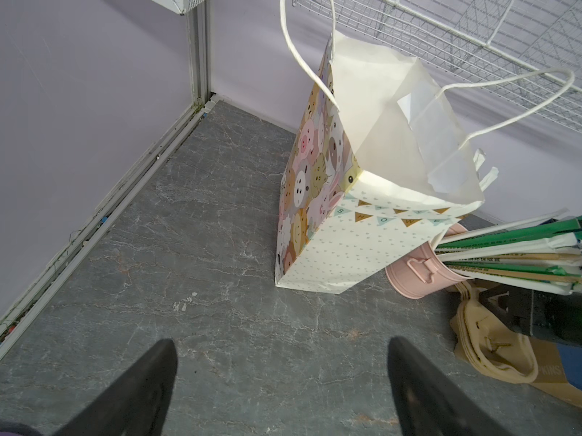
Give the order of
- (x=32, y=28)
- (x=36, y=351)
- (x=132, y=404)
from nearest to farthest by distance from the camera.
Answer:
1. (x=132, y=404)
2. (x=32, y=28)
3. (x=36, y=351)

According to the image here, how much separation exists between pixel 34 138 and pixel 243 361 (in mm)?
378

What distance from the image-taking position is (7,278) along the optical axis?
12.32 inches

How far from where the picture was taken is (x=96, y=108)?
1.152 feet

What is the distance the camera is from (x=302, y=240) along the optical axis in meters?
0.290

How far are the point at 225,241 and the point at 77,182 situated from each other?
24.6cm

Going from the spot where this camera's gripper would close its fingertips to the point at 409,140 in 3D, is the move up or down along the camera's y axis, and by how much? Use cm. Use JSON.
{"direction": "up", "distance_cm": 14.2}

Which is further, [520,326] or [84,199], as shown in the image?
[84,199]

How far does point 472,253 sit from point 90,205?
2.038 feet

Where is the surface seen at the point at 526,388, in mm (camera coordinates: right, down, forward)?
(389, 265, 434)

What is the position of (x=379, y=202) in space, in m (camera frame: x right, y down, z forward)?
(0.071, -0.012, 0.202)

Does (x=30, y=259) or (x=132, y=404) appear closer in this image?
(x=132, y=404)

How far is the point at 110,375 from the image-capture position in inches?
11.54

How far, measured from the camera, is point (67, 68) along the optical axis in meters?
0.291

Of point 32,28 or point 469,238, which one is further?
point 469,238

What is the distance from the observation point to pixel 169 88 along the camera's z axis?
49.2 centimetres

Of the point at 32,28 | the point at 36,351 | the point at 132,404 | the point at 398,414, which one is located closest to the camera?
the point at 132,404

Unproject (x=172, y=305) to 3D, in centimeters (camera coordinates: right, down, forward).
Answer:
(-17.3, 11.9, 34.8)

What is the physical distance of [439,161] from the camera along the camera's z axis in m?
0.268

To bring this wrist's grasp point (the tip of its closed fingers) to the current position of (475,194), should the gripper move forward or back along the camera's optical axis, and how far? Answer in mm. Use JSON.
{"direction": "forward", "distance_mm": 117}

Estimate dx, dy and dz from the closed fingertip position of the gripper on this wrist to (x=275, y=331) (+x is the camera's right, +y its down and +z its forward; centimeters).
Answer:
(-1.8, 10.9, 27.5)

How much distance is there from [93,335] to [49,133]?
25.1cm

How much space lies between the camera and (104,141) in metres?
0.388

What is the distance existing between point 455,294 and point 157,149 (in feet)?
2.140

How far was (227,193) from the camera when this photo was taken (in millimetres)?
461

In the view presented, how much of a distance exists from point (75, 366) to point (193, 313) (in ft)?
0.469

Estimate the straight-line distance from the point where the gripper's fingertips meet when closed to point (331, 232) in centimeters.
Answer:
17.1
